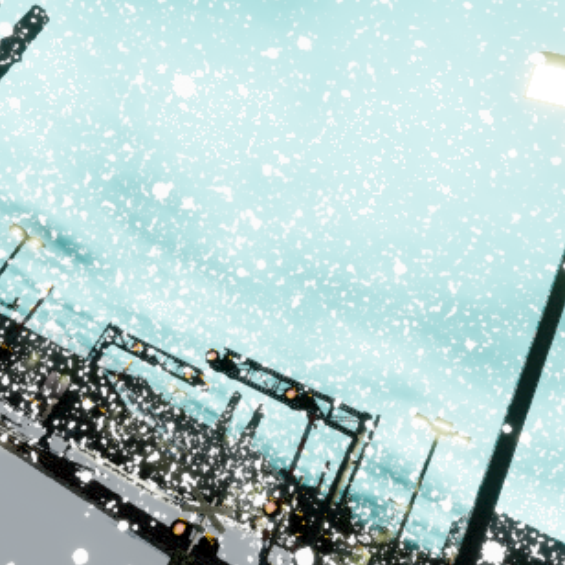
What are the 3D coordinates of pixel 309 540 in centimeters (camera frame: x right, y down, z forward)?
(97, 1046, 2451)

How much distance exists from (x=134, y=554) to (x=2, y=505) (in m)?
6.19

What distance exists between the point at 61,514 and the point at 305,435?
32.9ft

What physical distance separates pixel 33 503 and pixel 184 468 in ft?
163

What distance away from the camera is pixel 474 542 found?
5903 millimetres

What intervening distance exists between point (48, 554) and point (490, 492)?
1218 cm

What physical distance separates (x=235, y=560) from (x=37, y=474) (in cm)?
1929

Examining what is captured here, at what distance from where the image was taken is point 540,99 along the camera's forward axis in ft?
28.1

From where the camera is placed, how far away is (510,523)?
62.1 metres

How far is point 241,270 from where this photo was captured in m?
7.02

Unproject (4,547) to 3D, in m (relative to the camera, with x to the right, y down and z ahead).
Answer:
(-6.15, 5.81, 12.72)

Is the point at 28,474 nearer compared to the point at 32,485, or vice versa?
the point at 32,485

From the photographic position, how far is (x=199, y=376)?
3713cm

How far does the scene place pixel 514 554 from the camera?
61.0 metres

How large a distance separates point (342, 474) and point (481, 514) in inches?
799

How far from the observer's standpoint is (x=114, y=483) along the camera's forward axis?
44354 millimetres

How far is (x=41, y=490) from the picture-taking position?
22441mm

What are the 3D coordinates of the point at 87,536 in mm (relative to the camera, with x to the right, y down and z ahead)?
(-6458, 8285, 19116)

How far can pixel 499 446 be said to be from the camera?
6250mm

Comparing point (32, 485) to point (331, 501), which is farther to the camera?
point (331, 501)
